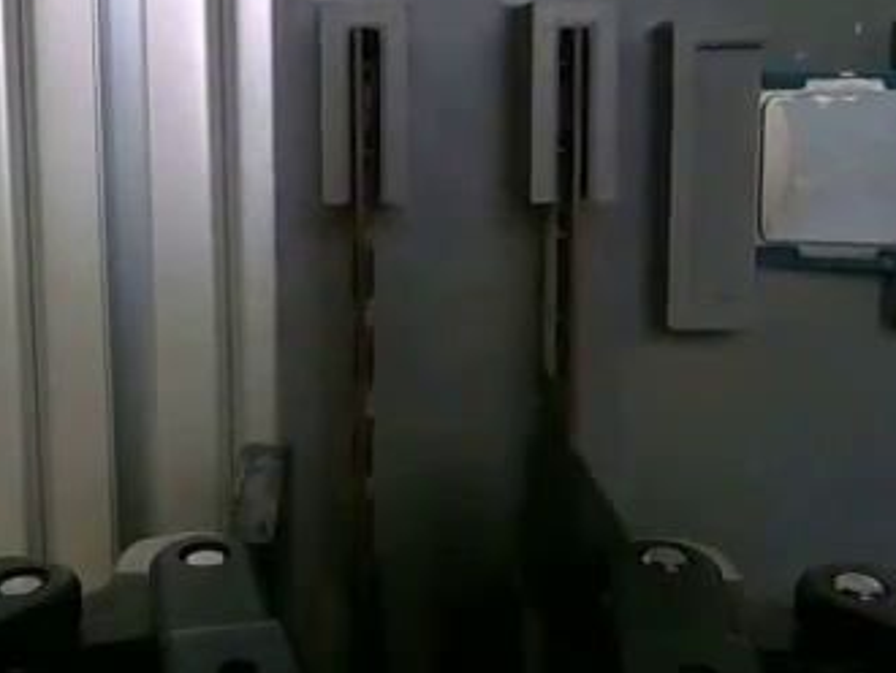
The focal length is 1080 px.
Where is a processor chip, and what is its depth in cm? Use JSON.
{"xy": [853, 145], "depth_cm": 19.7}
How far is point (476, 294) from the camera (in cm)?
20.6
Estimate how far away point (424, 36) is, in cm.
20.0
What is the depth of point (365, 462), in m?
0.208
